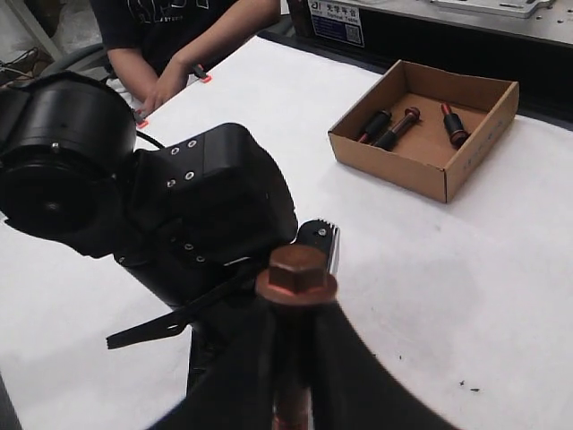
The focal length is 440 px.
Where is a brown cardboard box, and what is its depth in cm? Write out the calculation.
Location: (385, 163)
Edge pixels: (363, 96), (492, 147)
Span in pixels = √((492 − 363)² + (147 − 96)²) = 139 px
Physical span ≈ 15.2 cm
Depth = focal length × physical span ÷ span in pixels = 440 × 15.2 ÷ 139 = 48.1 cm
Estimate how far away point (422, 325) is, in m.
0.38
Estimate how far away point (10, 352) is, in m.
0.48
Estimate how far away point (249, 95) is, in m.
0.66
